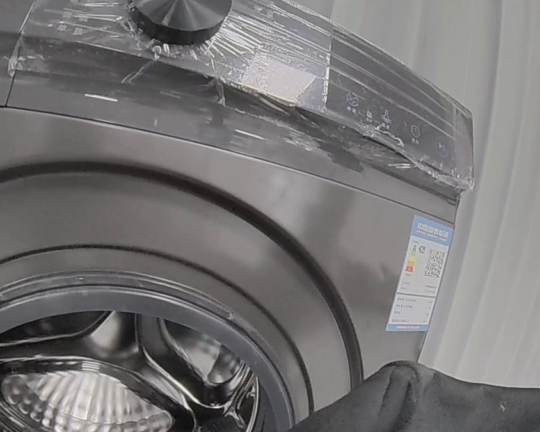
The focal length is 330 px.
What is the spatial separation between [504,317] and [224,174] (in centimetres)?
136.3

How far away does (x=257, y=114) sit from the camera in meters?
0.213

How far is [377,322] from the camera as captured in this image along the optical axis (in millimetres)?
276

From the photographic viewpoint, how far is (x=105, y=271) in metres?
0.197

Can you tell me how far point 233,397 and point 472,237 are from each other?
2.799 feet

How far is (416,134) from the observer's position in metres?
0.267

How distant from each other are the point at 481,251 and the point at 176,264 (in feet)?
3.522

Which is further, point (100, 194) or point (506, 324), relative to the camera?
point (506, 324)

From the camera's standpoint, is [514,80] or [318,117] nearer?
[318,117]

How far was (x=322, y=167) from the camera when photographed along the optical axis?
0.238 m

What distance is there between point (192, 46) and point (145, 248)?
0.415 feet

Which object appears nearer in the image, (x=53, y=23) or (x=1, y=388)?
(x=53, y=23)

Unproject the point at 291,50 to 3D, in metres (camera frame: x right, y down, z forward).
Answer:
(0.013, -0.115, 0.222)

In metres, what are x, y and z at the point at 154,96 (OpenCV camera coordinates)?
(-0.067, -0.071, 0.189)

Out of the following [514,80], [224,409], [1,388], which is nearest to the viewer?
[1,388]

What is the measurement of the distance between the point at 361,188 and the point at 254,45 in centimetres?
12.8

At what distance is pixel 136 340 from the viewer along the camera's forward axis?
0.470 meters

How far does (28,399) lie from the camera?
408 mm

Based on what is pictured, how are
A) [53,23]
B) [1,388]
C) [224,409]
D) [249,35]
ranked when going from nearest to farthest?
[53,23] → [249,35] → [1,388] → [224,409]

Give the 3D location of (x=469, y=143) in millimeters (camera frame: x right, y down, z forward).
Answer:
(199, -80, 305)

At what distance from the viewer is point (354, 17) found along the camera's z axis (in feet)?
2.380

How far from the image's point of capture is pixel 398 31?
768 millimetres

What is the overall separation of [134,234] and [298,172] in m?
0.115
